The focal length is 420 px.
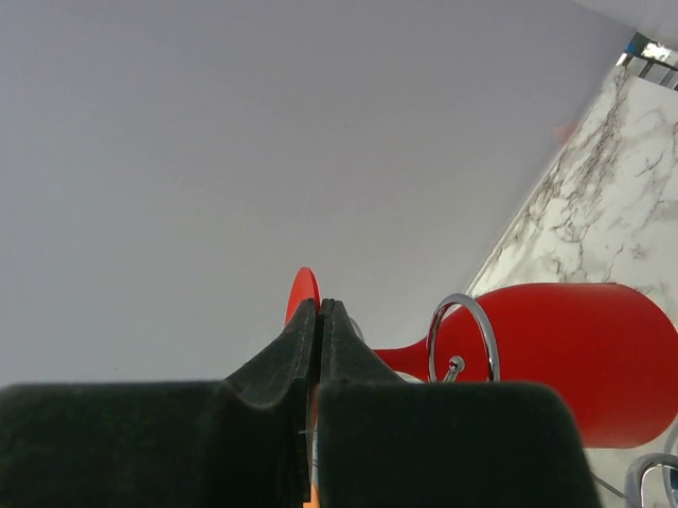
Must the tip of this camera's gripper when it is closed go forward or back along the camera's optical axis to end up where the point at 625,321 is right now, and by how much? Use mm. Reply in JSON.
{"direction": "forward", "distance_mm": 26}

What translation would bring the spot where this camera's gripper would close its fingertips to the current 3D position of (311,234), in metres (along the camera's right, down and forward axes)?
(-0.033, -0.049, 0.391)

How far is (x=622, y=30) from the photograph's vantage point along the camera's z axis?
46.2 centimetres

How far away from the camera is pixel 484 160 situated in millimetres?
527

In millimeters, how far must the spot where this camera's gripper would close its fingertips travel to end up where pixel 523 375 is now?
85

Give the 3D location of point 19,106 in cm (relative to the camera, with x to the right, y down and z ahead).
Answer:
(-29.8, -13.9, 37.9)

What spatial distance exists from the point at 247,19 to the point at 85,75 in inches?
6.17

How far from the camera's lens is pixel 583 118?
19.83 inches

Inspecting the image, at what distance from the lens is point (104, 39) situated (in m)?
0.361

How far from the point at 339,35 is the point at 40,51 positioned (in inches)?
10.45

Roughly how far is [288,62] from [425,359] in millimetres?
340

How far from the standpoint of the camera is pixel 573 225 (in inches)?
19.54

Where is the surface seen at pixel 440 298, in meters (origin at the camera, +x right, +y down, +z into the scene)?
(0.158, 0.068, 0.672)

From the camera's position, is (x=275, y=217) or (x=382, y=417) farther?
(x=275, y=217)

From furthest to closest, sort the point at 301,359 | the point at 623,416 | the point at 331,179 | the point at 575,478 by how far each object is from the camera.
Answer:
the point at 331,179 > the point at 623,416 > the point at 301,359 > the point at 575,478

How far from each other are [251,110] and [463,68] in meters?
0.233

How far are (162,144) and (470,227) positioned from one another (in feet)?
1.347

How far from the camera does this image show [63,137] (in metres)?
0.402

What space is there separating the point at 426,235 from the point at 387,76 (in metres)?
0.229

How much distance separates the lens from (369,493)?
0.093 ft

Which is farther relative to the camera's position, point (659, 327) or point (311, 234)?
point (311, 234)

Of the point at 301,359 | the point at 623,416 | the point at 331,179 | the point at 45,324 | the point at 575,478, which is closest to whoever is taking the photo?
the point at 575,478

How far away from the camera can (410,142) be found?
1.606 feet

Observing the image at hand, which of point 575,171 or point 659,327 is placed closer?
point 659,327

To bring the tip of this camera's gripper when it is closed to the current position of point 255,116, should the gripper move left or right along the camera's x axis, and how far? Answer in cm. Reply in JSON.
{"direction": "left", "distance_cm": 8.4}

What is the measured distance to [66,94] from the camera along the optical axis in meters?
0.381

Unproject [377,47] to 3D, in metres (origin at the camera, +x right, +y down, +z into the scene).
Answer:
(0.036, -0.211, 0.415)
